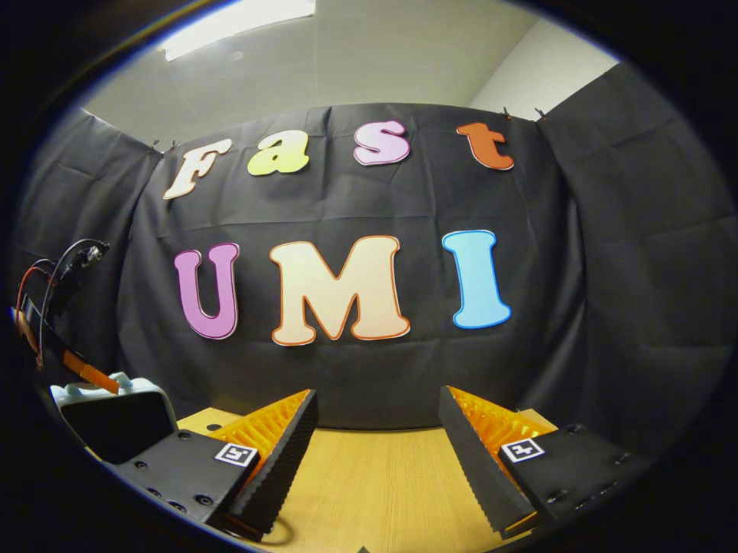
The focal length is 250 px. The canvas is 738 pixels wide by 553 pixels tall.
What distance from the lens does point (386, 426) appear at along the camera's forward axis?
0.582 m

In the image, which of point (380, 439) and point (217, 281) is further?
point (217, 281)

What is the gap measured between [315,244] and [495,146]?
0.767 m

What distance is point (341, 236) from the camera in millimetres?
665

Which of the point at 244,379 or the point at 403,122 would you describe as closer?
the point at 244,379

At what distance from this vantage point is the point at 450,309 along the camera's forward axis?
62.4 centimetres

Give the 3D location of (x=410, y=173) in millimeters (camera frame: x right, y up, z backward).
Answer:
(125, 368, -698)

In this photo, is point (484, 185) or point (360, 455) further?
point (484, 185)

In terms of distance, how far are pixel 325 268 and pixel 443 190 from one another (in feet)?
1.441

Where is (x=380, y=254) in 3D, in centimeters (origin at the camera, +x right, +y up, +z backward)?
(3.0, 6.7, -65.5)

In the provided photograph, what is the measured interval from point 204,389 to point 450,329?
0.809m

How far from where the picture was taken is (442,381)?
596mm

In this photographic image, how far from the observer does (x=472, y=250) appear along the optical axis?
0.644 meters

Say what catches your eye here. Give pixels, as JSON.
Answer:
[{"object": "lifted lid", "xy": [114, 411]}]

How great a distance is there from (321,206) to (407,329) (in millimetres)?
460

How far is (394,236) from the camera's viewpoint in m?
0.666

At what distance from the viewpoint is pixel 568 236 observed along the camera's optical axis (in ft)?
2.090

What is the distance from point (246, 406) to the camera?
589 millimetres
